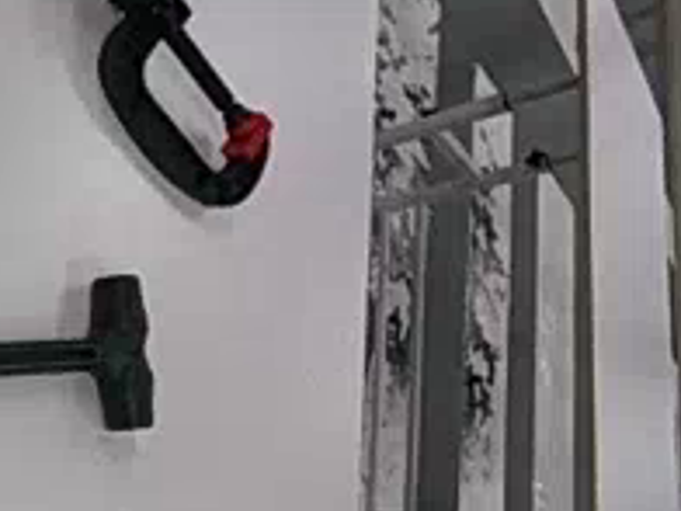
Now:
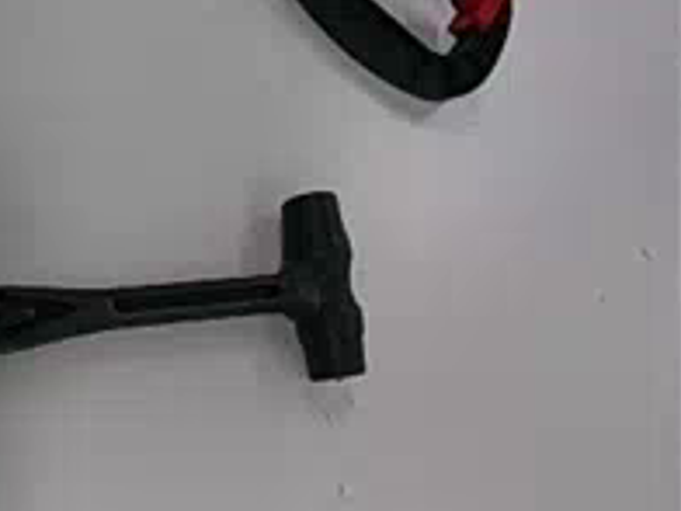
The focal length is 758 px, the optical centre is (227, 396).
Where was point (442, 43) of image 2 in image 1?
[217, 160]
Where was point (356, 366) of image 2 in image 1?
[147, 420]
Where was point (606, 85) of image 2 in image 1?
[321, 207]
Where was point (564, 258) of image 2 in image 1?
[288, 339]
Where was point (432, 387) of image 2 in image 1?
[193, 437]
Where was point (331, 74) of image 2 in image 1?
[133, 173]
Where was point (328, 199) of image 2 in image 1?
[131, 282]
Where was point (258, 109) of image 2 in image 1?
[77, 196]
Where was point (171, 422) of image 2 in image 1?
out of view
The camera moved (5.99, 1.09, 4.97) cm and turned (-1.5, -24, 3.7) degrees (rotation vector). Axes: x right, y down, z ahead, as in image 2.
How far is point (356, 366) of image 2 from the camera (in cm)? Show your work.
Match in image 1: (147, 420)
Lens distortion: small
Corrected for the turn = (147, 420) rotated by (1.5, 24, -3.7) degrees = (474, 395)
Parallax in x = 474 - 356 = 118 px
Pixels from centre = 474 - 227 = 247 px
Depth = (focal length * move right - pixels from centre * move ahead) / parallax = (758 * 5.99 - 247 * 4.97) / 118 = (4540.42 - 1227.59) / 118 = 3312.83 / 118 = 28.1 cm
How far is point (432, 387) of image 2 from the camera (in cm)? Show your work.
Match in image 1: (193, 437)
Lens distortion: small
Corrected for the turn = (193, 437) rotated by (1.5, 24, -3.7) degrees = (527, 410)
Parallax in x = 527 - 432 = 95 px
Pixels from centre = 527 - 227 = 300 px
Depth = (focal length * move right - pixels from centre * move ahead) / parallax = (758 * 5.99 - 300 * 4.97) / 95 = (4540.42 - 1491) / 95 = 3049.42 / 95 = 32.1 cm
